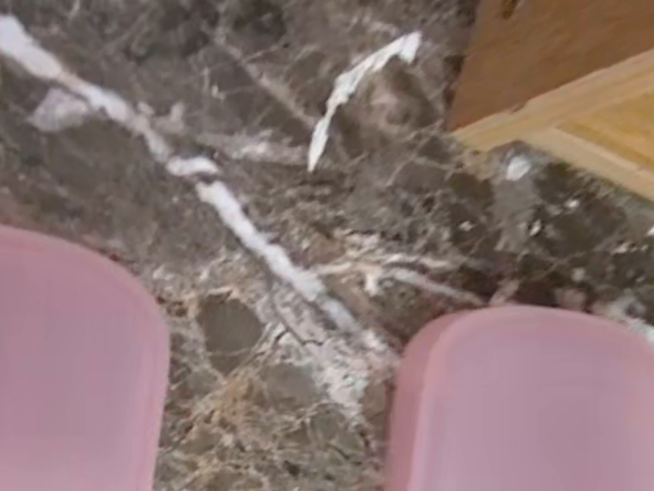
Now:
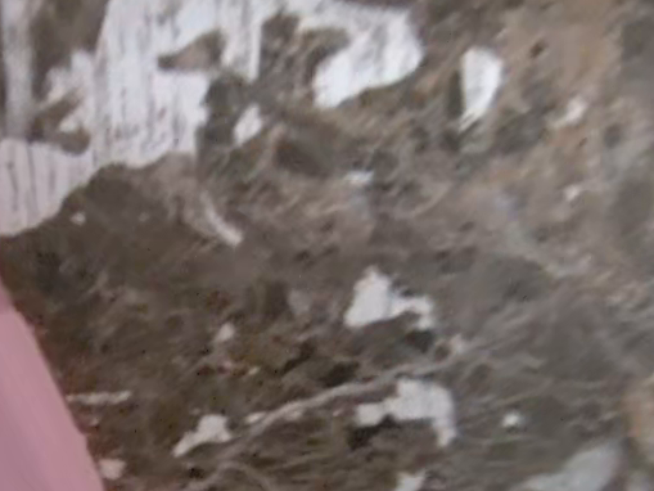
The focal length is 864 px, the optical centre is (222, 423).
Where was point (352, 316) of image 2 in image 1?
out of view
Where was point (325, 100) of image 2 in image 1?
out of view
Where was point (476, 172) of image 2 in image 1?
out of view
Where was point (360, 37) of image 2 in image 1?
out of view
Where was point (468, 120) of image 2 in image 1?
out of view
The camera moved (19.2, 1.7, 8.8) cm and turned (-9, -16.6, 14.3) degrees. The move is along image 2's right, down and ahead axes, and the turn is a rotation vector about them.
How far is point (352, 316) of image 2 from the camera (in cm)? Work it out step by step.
In image 1: out of view, so can't triangulate
Depth by eye ≈ 12.3 cm
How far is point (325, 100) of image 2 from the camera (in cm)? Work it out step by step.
In image 1: out of view, so can't triangulate
Depth by eye ≈ 11.7 cm
